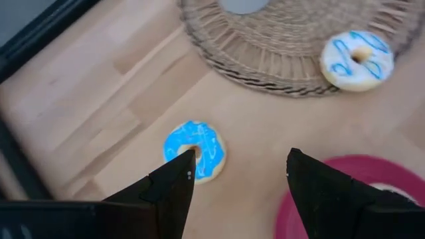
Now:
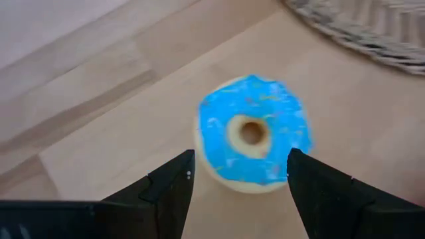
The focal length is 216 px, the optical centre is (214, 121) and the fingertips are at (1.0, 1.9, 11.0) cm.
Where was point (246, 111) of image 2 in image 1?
[186, 142]
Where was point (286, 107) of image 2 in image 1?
[207, 137]
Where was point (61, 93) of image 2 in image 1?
[97, 145]
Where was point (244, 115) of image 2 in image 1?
[186, 144]
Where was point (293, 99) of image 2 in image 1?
[210, 132]
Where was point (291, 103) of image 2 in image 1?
[209, 134]
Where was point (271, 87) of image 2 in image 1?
[198, 127]
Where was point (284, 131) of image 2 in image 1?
[206, 150]
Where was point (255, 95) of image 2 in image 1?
[190, 133]
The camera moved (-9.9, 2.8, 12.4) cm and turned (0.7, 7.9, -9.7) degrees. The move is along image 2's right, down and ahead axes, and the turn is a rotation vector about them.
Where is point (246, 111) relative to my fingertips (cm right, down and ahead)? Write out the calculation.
In image 1: (186, 142)
Lens distortion: small
Corrected for the turn = (186, 142) rotated by (-0.7, -7.9, 9.7) degrees = (152, 138)
Shift in x = 152 − 246 = -94 px
Pixels from centre = 152 − 214 = -62 px
Depth = (focal length × move right − pixels from centre × move ahead) ÷ shift = (216 × (-9.9) − (-62) × 12.4) ÷ (-94) = (-2138.4 − (-768.8)) ÷ (-94) = -1369.6 ÷ (-94) = 14.6 cm
Right of the camera = (x − centre x) × depth ÷ focal length = (246 − 214) × 14.6 ÷ 216 = 2.2 cm
Down from the camera = (y − centre y) × depth ÷ focal length = (111 − 121) × 14.6 ÷ 216 = -0.7 cm
From the fingertips = (right, down, depth) − fingertips = (2.2, -0.7, 14.6) − (1.0, 1.9, 11.0) = (1.2, -2.6, 3.6) cm
Between the fingers? no
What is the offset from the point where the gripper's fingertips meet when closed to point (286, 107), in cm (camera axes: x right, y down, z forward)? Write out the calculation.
In image 1: (207, 137)
Lens distortion: small
Corrected for the turn = (207, 137) rotated by (-0.7, -7.9, 9.7) degrees = (174, 136)
Shift in x = 174 − 286 = -112 px
Pixels from centre = 174 − 214 = -40 px
Depth = (focal length × move right − pixels from centre × move ahead) ÷ shift = (216 × (-9.9) − (-40) × 12.4) ÷ (-112) = (-2138.4 − (-496)) ÷ (-112) = -1642.4 ÷ (-112) = 14.7 cm
Right of the camera = (x − centre x) × depth ÷ focal length = (286 − 214) × 14.7 ÷ 216 = 4.9 cm
Down from the camera = (y − centre y) × depth ÷ focal length = (107 − 121) × 14.7 ÷ 216 = -1.0 cm
From the fingertips = (right, down, depth) − fingertips = (4.9, -1.0, 14.7) − (1.0, 1.9, 11.0) = (3.9, -2.9, 3.7) cm
Between the fingers? no
